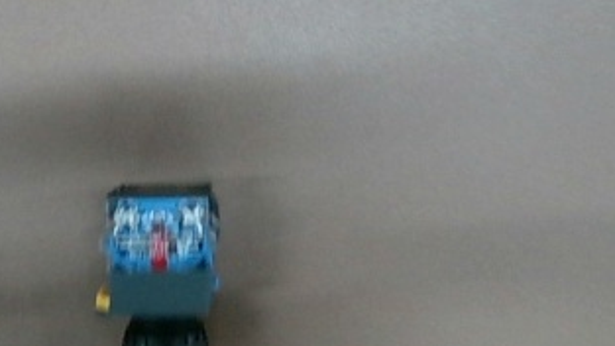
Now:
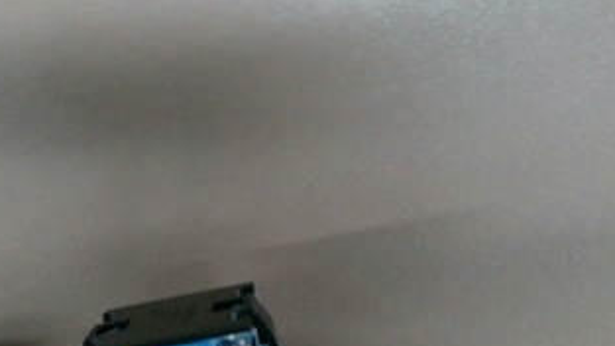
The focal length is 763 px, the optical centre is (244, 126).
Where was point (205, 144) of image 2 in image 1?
[102, 77]
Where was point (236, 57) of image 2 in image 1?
[128, 18]
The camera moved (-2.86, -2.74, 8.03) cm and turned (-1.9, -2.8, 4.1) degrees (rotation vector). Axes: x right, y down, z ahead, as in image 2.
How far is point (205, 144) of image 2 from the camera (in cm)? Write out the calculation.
Match in image 1: (102, 77)
Lens distortion: small
Corrected for the turn = (102, 77) rotated by (1.9, 2.8, -4.1) degrees = (136, 61)
Disparity in y = 61 − 144 = -83 px
Pixels from centre = 61 − 126 = -65 px
Depth = (focal length × move down − pixels from centre × move ahead) / disparity = (763 × (-2.74) − (-65) × 8.03) / (-83) = (-2090.62 − (-521.95)) / (-83) = -1568.67 / (-83) = 18.9 cm
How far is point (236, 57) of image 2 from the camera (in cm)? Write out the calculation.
Match in image 1: (128, 18)
Lens distortion: small
Corrected for the turn = (128, 18) rotated by (1.9, 2.8, -4.1) degrees = (157, 0)
Disparity in x = 157 − 236 = -79 px
Pixels from centre = 157 − 244 = -87 px
Depth = (focal length × move right − pixels from centre × move ahead) / disparity = (763 × (-2.86) − (-87) × 8.03) / (-79) = (-2182.18 − (-698.61)) / (-79) = -1483.57 / (-79) = 18.8 cm
